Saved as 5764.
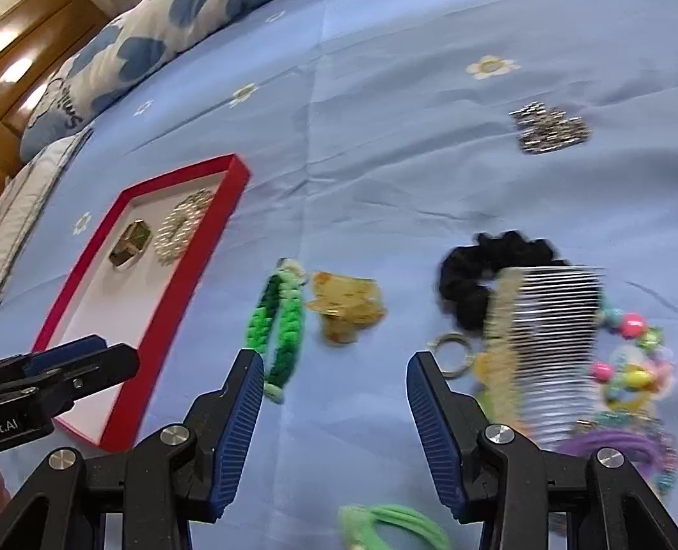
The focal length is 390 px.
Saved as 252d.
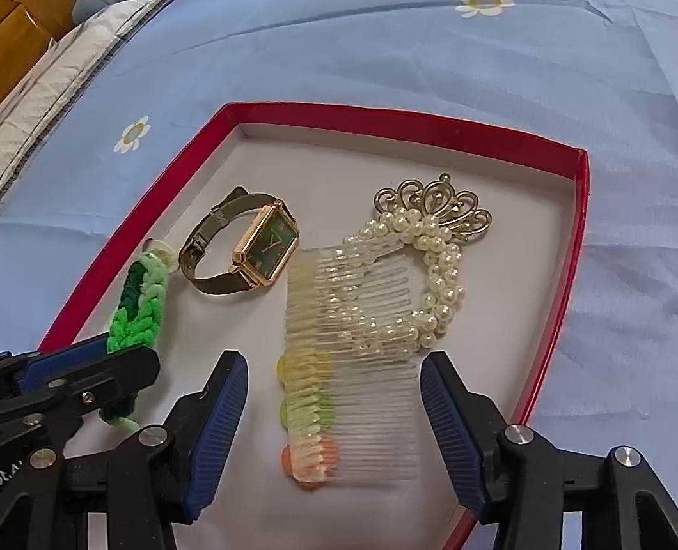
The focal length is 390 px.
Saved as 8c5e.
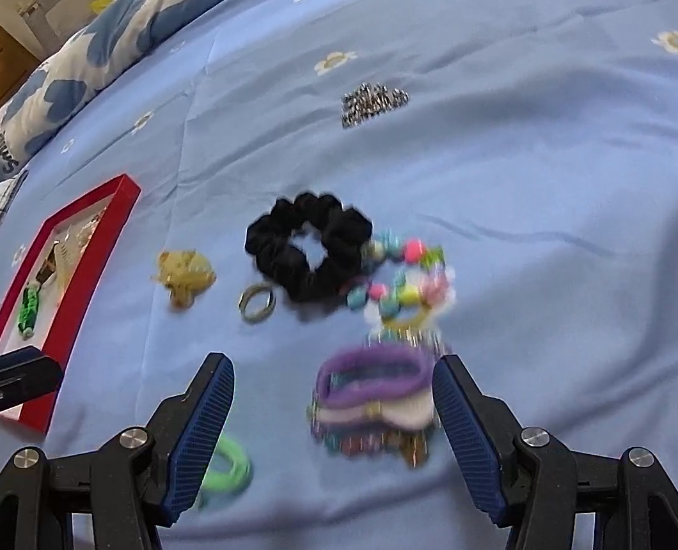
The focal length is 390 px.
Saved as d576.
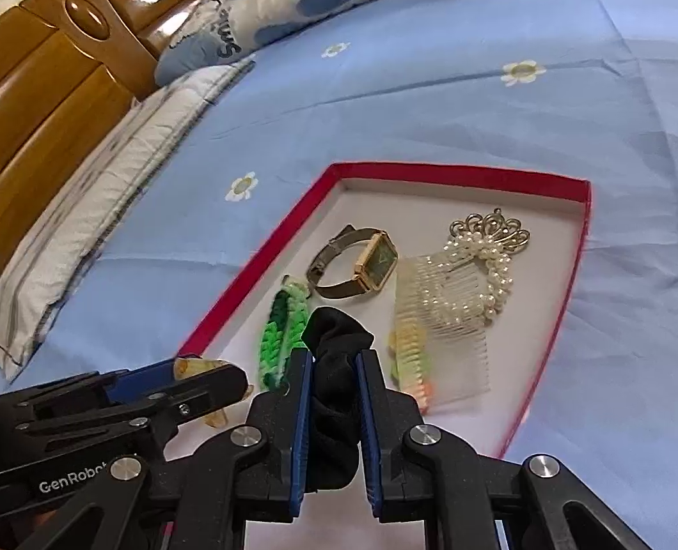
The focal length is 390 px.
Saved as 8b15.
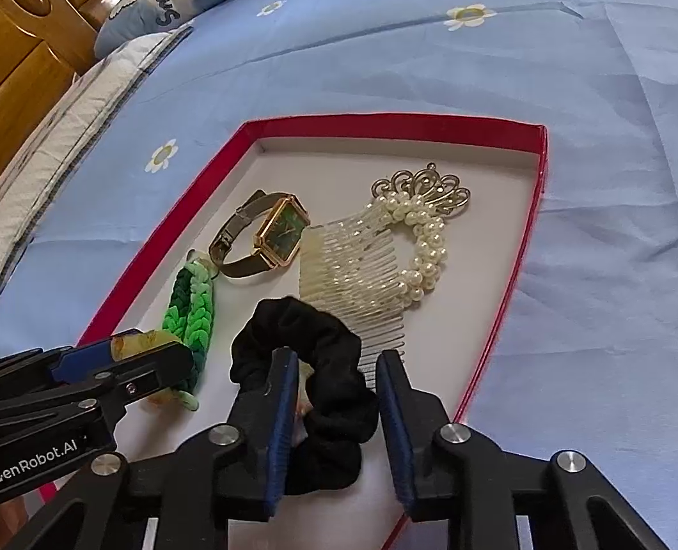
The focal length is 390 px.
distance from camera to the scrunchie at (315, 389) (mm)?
135 mm or so.
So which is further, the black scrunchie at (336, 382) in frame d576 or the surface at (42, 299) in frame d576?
The surface at (42, 299) in frame d576 sits farther back.
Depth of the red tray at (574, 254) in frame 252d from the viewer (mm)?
Estimated at 111 mm.
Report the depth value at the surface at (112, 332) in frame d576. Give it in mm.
It's 373 mm away.
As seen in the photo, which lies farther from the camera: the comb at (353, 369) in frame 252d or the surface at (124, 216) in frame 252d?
The more distant is the surface at (124, 216) in frame 252d.
